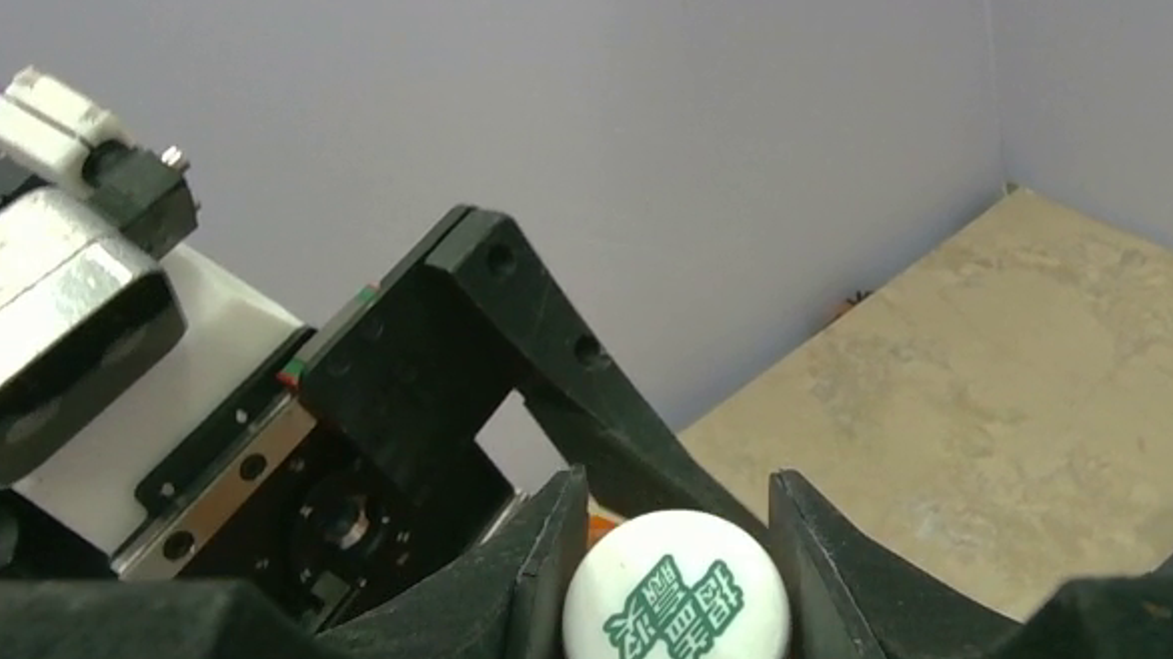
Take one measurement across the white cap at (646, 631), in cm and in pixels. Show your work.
True span ≈ 2.7 cm
Opposite edges: (563, 631), (789, 631)
Apparent span = 789 - 563 = 226 px
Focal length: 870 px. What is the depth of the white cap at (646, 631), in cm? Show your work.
Depth = focal length × true span / apparent span = 870 × 2.7 / 226 = 10.4 cm
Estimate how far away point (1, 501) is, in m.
0.171
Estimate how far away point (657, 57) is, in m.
0.656
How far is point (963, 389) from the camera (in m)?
0.723
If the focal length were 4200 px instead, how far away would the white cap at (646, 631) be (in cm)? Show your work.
Depth = focal length × true span / apparent span = 4200 × 2.7 / 226 = 50.2 cm
